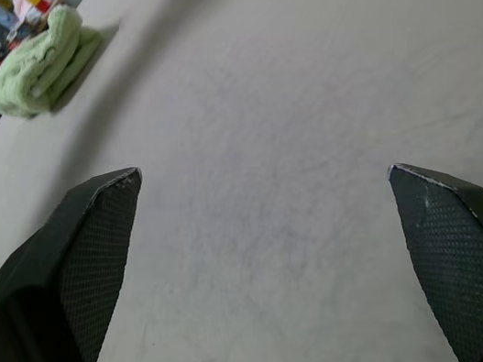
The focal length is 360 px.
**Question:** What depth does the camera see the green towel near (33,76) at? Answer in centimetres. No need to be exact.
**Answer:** From the lens, the green towel near (33,76) is about 45 centimetres away.

